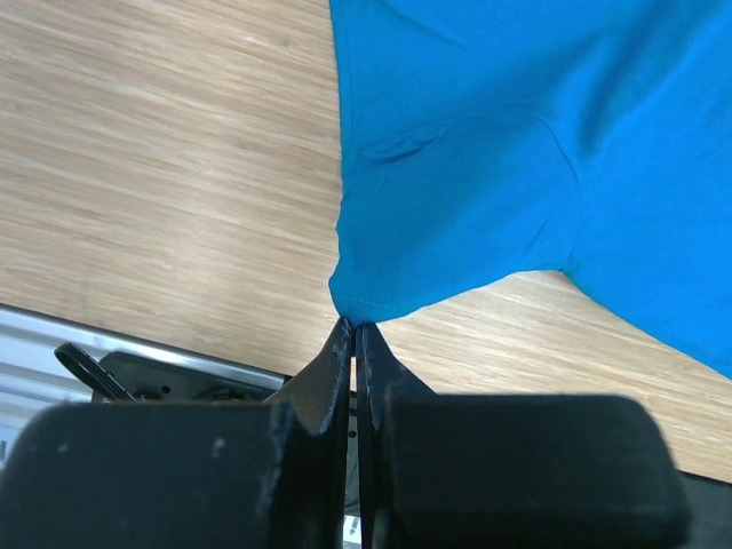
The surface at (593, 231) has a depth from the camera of 312 mm.
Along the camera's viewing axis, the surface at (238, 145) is 296 mm out.
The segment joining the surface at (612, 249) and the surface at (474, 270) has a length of 103 mm.
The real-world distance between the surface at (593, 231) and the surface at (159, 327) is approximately 314 mm.
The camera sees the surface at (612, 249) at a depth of 316 mm.
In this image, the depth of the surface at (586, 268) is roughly 318 mm.
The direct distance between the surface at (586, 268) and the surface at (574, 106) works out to 110 mm.
